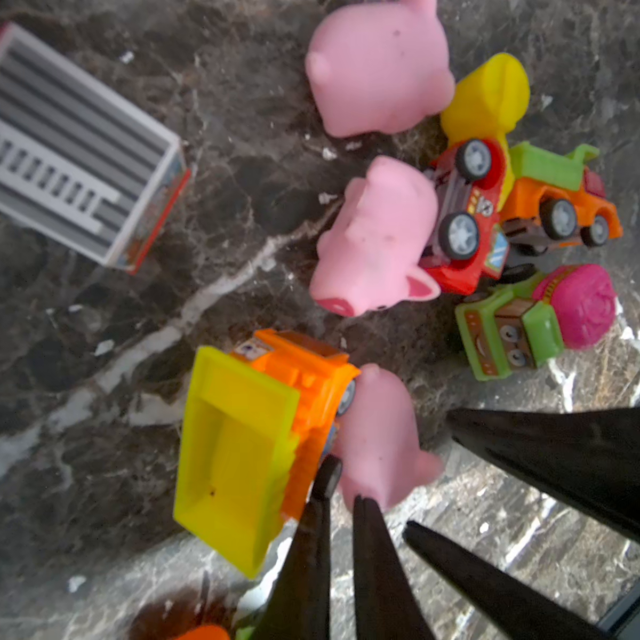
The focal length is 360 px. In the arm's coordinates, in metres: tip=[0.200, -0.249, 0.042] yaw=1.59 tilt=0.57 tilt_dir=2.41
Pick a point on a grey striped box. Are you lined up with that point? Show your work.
Grey striped box: at (39, 141)
Spot straight below the gripper: (333, 501)
Error right in the image ≈ -0.057 m
Error up in the image ≈ 0.079 m
Image right, in the arm's axes = (cos(yaw), sin(yaw)) = (cos(1.59), sin(1.59)) = (-0.019, 1.000)
Image up, in the arm's axes = (-sin(yaw), cos(yaw)) = (-1.000, -0.019)
Move = error right * image right + error up * image up = -0.057 * (-0.019, 1.000) + 0.079 * (-1.000, -0.019) = (-0.078, -0.059) m
New position = tip + move = (0.200, -0.249) + (-0.078, -0.059) = (0.122, -0.308) m
Length of the move = sqrt((-0.078)^2 + (-0.059)^2) = 0.098 m
Lined up (within 0.02 m)? 0.098 >= 0.02, so no
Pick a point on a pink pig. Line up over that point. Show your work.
Pink pig: at (377, 63)
Spot straight below the gripper: (333, 501)
Error right in the image ≈ 0.012 m
Error up in the image ≈ 0.111 m
Image right, in the arm's axes = (cos(yaw), sin(yaw)) = (cos(1.59), sin(1.59)) = (-0.019, 1.000)
Image up, in the arm's axes = (-sin(yaw), cos(yaw)) = (-1.000, -0.019)
Move = error right * image right + error up * image up = 0.012 * (-0.019, 1.000) + 0.111 * (-1.000, -0.019) = (-0.111, 0.010) m
New position = tip + move = (0.200, -0.249) + (-0.111, 0.010) = (0.089, -0.239) m
Length of the move = sqrt((-0.111)^2 + 0.010^2) = 0.111 m
Already lined up (within 0.02 m)? 0.111 >= 0.02, so no
